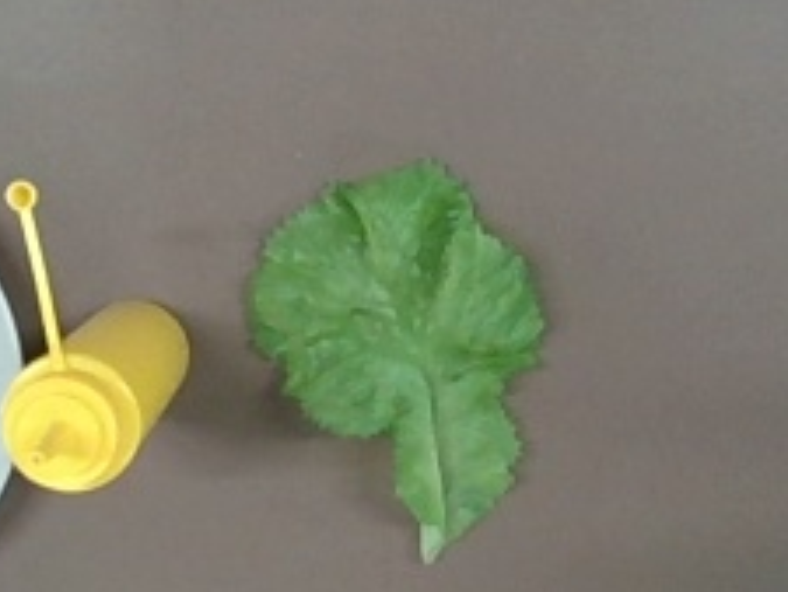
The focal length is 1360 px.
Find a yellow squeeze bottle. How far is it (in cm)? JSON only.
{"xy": [85, 404], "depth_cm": 43.9}
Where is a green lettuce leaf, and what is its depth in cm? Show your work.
Position in the image: (397, 317)
Edges: (307, 207), (518, 461)
Apparent size = √((518 - 307)² + (461 - 207)²) = 330 px
Actual size ≈ 14.1 cm
Distance = focal length · actual size / apparent size = 1360 · 14.1 / 330 = 58.1 cm
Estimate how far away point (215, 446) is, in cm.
59.6
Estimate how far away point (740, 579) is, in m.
0.60
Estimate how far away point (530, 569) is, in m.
0.60
